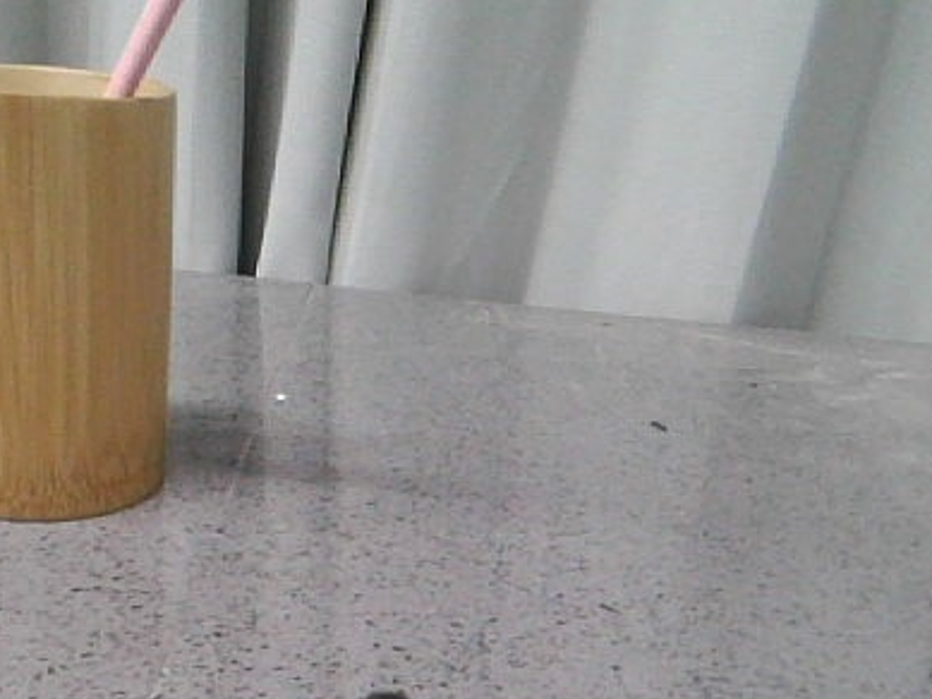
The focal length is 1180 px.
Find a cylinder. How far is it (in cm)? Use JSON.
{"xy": [37, 293], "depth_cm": 33.4}
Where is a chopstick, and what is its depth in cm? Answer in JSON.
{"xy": [166, 8], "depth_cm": 31.6}
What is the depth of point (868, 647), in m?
0.340
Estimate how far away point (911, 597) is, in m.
0.374
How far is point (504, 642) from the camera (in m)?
0.325
